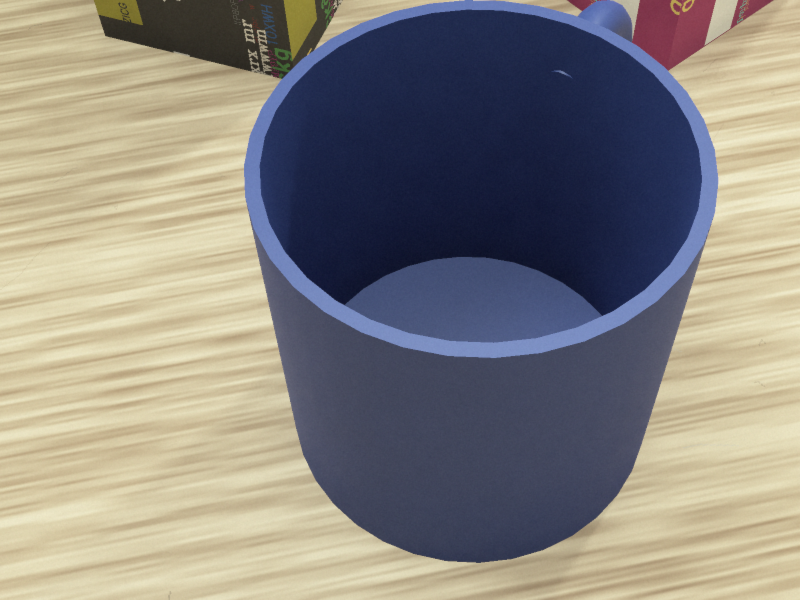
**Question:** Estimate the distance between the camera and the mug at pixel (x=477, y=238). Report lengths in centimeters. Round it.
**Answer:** 30 centimeters

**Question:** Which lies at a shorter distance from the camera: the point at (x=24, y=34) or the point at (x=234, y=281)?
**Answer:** The point at (x=234, y=281)

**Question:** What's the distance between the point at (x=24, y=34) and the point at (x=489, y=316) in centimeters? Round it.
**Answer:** 19 centimeters

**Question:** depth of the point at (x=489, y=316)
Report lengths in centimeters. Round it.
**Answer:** 30 centimeters

